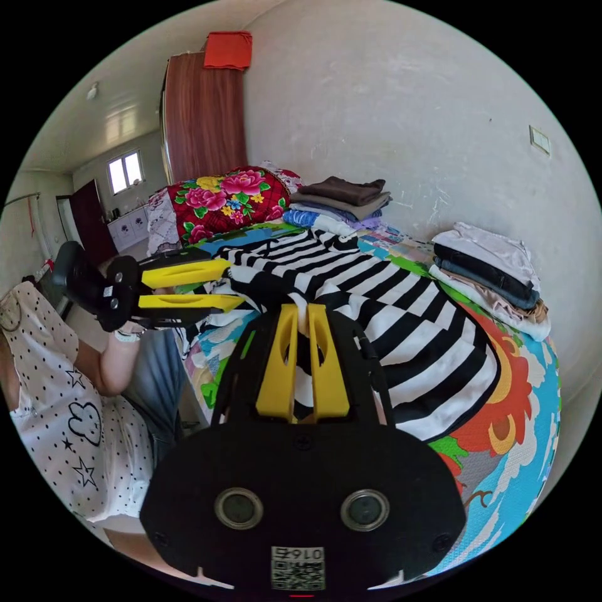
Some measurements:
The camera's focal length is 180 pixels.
front-most of the spot at (x=460, y=285), the spot at (x=453, y=315) - The spot at (x=453, y=315)
less depth (the spot at (x=310, y=225) vs the spot at (x=172, y=439)) - The spot at (x=172, y=439)
the spot at (x=251, y=160) depth from viewpoint - 1600 mm
the spot at (x=340, y=172) camera depth - 1060 mm
3D dist the spot at (x=310, y=225) to the spot at (x=460, y=285) - 811 mm
the spot at (x=266, y=151) z distance from camera - 1398 mm
